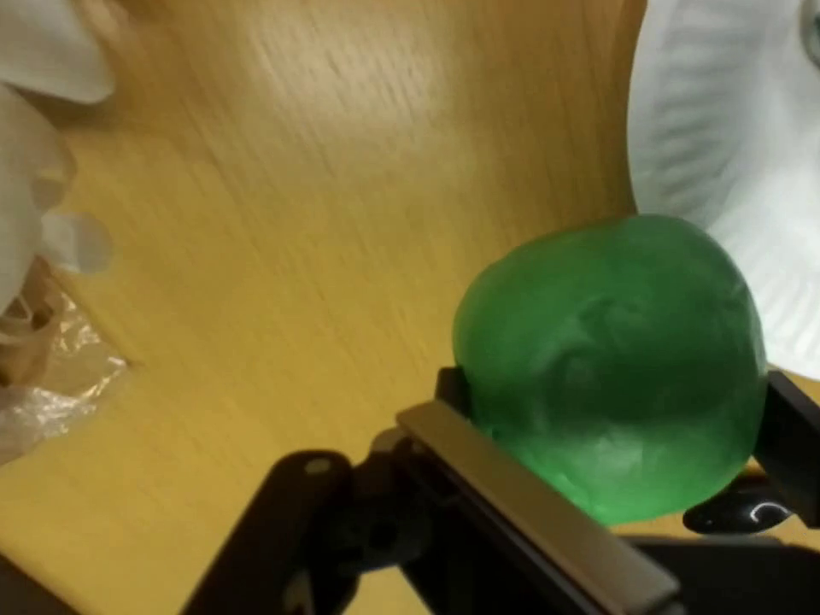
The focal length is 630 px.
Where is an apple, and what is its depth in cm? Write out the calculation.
Position in the image: (612, 367)
Endpoints: (471, 411), (761, 334)
Apparent size = √((761 - 471)² + (411 - 334)²) = 300 px
Real size ≈ 6.9 cm
Depth = focal length × real size / apparent size = 630 × 6.9 / 300 = 14.5 cm
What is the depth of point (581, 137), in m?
0.205
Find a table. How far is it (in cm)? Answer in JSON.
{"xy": [330, 342], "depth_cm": 26.5}
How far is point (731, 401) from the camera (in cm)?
13.6
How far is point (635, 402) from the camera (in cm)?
13.2
